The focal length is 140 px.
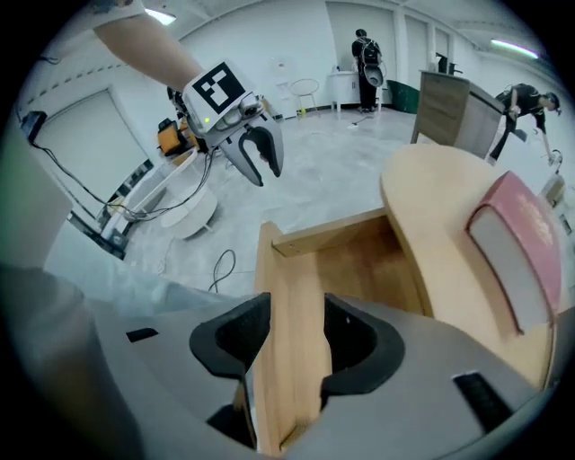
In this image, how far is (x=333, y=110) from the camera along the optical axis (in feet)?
7.523

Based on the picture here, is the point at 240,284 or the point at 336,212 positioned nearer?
the point at 240,284

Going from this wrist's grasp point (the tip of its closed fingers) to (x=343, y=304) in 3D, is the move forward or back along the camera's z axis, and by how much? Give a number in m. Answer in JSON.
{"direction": "back", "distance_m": 0.033}

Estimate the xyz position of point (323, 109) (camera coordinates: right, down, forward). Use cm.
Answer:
(67.9, -279.3, 251.3)

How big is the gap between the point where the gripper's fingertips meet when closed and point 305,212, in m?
0.693

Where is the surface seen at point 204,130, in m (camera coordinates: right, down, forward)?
(-0.115, -0.126, 0.132)

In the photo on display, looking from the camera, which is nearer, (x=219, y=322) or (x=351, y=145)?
(x=219, y=322)

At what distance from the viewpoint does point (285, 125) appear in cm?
213.8

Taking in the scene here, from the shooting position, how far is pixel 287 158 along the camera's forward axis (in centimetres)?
123.5

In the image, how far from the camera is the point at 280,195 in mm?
918

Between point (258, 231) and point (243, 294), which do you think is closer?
point (243, 294)

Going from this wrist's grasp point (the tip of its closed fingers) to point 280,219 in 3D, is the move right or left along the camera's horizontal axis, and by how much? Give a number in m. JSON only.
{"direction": "left", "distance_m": 0.074}

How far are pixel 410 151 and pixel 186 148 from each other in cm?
376.7

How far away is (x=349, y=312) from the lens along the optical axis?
0.064 meters

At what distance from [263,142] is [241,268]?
1.992 feet

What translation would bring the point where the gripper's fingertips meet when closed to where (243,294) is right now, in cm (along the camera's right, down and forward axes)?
(-22.9, 25.2, 46.8)

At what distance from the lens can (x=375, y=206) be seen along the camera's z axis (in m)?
0.704

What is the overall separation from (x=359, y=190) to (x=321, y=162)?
47.0cm

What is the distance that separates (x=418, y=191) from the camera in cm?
14.6

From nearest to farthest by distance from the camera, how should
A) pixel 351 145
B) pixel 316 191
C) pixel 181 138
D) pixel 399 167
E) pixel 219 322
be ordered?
1. pixel 219 322
2. pixel 399 167
3. pixel 316 191
4. pixel 351 145
5. pixel 181 138

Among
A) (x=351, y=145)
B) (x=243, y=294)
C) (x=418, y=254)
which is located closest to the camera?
(x=418, y=254)

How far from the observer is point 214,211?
996 mm

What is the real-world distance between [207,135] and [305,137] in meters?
1.703

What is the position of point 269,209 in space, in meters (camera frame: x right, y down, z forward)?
(-0.164, -0.124, 0.858)

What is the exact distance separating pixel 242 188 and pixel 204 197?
1.157 feet

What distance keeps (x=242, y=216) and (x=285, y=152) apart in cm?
91.7

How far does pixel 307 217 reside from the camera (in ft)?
2.476
